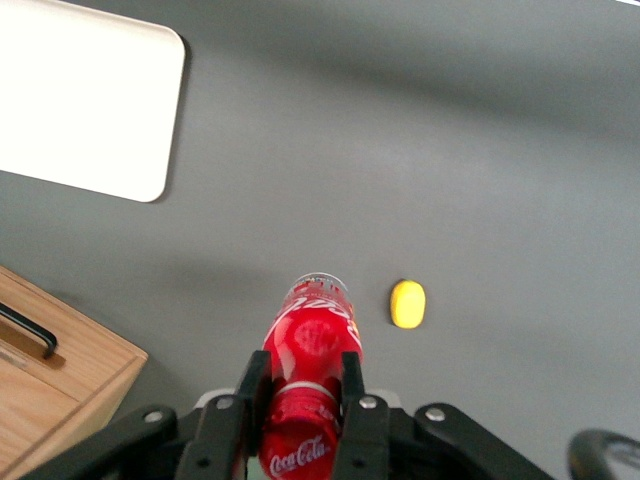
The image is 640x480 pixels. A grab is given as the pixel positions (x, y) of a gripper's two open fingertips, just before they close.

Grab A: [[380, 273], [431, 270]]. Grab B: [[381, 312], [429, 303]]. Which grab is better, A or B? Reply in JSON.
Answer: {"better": "B", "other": "misses"}

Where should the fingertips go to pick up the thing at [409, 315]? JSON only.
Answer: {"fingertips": [[383, 302], [426, 300]]}

